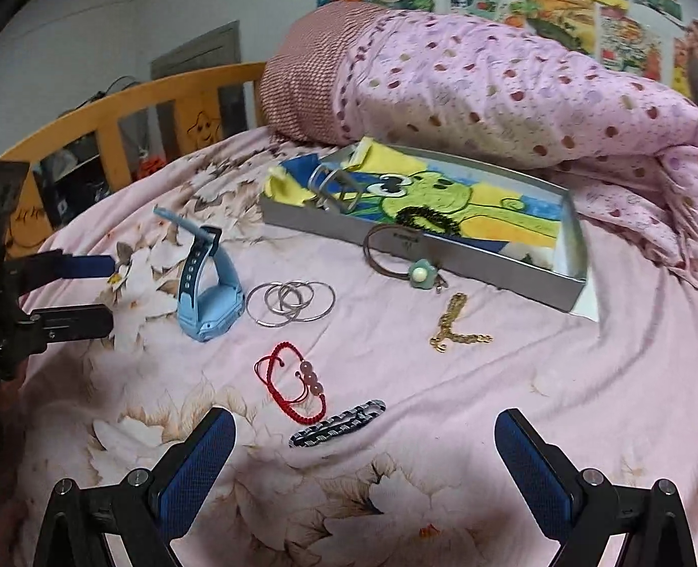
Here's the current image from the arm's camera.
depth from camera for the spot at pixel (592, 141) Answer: 11.4 inches
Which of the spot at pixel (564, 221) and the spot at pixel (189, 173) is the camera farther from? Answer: the spot at pixel (189, 173)
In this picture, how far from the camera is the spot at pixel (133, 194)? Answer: 16.2 inches
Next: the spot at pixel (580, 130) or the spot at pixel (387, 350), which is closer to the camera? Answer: the spot at pixel (387, 350)
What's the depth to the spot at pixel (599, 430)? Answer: 5.1 inches
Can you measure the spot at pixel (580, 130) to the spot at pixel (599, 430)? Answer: 14.5 inches
